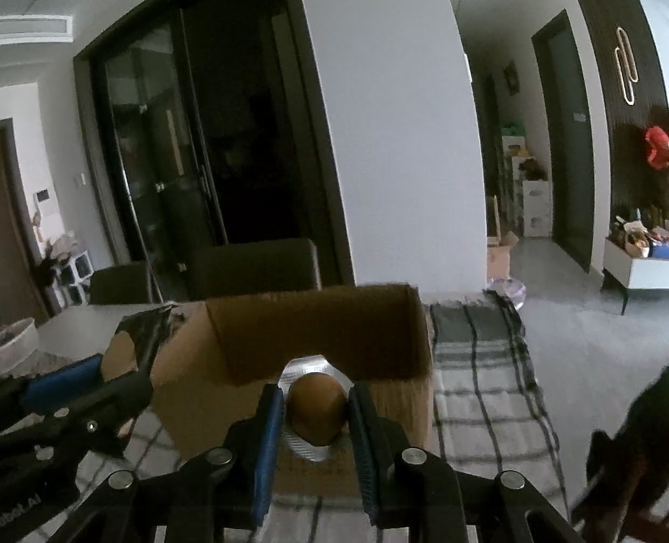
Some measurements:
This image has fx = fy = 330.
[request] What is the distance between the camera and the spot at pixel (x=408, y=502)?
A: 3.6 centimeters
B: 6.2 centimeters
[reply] B: 6.2 centimeters
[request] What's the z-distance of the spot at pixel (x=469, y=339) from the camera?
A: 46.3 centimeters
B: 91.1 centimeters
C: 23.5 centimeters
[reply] A: 46.3 centimeters
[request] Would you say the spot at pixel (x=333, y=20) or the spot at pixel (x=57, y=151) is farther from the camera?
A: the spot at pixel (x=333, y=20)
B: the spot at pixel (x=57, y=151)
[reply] B: the spot at pixel (x=57, y=151)
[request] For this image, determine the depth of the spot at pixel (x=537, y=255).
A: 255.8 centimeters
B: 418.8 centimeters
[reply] A: 255.8 centimeters
